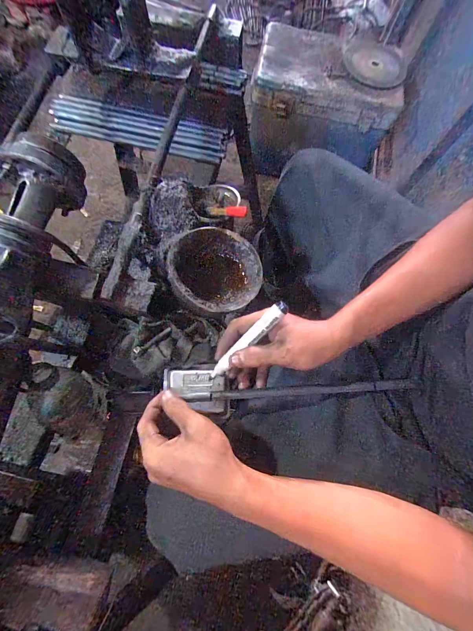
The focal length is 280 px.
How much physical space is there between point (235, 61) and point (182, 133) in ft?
0.54

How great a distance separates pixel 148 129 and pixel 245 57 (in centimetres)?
144.8

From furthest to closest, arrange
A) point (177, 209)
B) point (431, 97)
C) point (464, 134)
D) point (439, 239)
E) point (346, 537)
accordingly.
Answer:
point (431, 97) → point (464, 134) → point (177, 209) → point (439, 239) → point (346, 537)

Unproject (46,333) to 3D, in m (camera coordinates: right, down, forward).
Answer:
(-0.306, 0.029, 0.455)

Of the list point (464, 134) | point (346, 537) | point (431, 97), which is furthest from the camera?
point (431, 97)

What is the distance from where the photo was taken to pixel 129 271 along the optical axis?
35.4 cm

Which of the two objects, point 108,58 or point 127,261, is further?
point 108,58

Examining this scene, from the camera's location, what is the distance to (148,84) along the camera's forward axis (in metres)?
0.44

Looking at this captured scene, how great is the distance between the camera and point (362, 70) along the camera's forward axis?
0.94 metres

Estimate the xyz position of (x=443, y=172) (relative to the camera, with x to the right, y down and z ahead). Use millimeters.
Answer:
(580, -400, 791)

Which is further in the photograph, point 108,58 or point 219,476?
point 108,58

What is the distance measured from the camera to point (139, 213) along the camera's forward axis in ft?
1.21

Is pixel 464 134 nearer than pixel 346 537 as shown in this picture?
No

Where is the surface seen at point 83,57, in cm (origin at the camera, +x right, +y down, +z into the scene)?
(-22.7, -38.2, 41.8)

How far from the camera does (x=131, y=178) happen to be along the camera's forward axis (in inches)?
35.60

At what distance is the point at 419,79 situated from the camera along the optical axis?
2.991 ft

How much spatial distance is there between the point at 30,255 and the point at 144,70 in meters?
0.33

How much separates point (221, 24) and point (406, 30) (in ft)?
3.89

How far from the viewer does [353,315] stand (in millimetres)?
322

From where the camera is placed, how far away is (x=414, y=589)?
235 millimetres

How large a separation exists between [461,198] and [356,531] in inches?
32.80

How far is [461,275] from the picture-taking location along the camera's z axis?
32.3 centimetres

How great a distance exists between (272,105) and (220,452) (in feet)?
3.61
